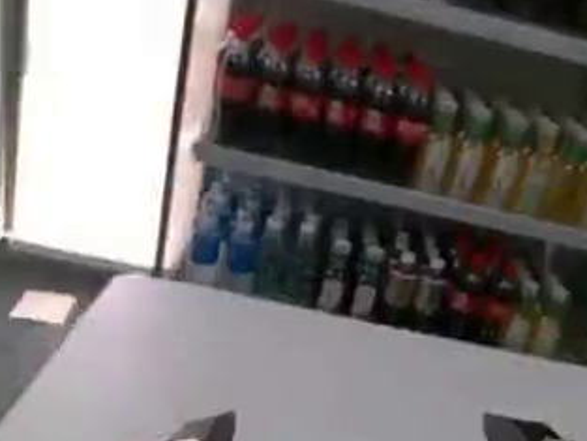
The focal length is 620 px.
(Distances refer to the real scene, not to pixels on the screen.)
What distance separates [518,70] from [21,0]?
4.559ft

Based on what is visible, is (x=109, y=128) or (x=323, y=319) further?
(x=109, y=128)

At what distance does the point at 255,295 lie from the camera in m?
1.37

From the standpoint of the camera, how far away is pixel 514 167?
127.2cm

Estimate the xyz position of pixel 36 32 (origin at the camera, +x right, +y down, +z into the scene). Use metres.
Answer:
(-0.756, -0.549, 1.916)

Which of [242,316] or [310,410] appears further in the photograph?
[242,316]

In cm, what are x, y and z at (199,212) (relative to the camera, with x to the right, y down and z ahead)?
(-20.6, -1.4, 139.3)

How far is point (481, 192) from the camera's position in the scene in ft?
4.25

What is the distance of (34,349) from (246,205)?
2.580ft

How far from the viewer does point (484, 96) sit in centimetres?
139.6

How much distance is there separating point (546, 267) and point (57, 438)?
132.6cm

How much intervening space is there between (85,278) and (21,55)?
2.383 ft

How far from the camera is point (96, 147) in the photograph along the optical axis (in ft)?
6.63

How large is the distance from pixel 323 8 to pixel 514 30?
498mm

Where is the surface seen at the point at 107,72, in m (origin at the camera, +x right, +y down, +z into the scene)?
(-0.557, -0.442, 1.940)

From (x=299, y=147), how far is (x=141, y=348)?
0.89 m

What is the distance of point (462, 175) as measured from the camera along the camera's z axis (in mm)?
1280

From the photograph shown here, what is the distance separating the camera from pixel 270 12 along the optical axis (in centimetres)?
152.4

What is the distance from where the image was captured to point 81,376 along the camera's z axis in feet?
1.34

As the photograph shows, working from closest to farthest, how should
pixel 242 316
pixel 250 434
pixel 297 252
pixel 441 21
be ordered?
pixel 250 434 → pixel 242 316 → pixel 441 21 → pixel 297 252

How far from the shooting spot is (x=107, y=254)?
214.7cm

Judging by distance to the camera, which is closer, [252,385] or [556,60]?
[252,385]

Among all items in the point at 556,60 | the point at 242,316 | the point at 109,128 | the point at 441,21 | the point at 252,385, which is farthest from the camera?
the point at 109,128
